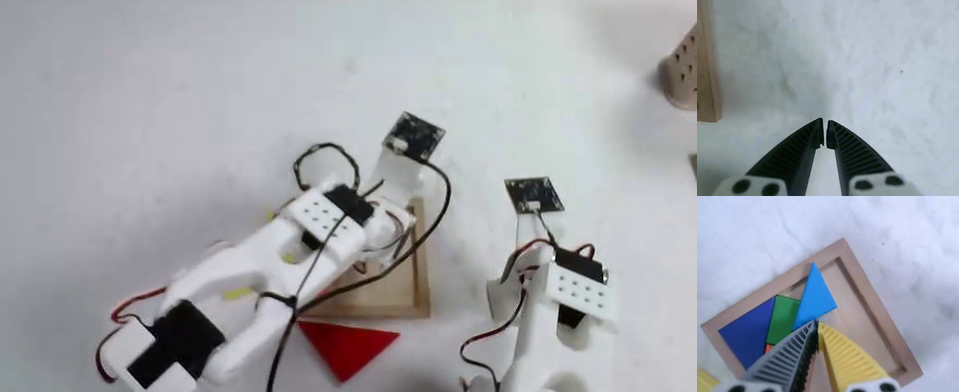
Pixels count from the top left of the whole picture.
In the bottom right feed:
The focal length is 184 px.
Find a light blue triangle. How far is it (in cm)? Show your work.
Pixel: (816, 296)
Edges: (801, 295), (836, 305)
Size in the image = √((836 - 801)² + (305 - 295)²) = 36 px
Real size ≈ 2.6 cm
Depth = focal length × real size / size in the image = 184 × 2.6 / 36 = 13.3 cm
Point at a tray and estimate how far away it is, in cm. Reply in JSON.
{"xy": [869, 306], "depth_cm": 14.2}
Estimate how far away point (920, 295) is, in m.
0.145
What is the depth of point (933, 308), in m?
0.146
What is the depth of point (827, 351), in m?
0.099
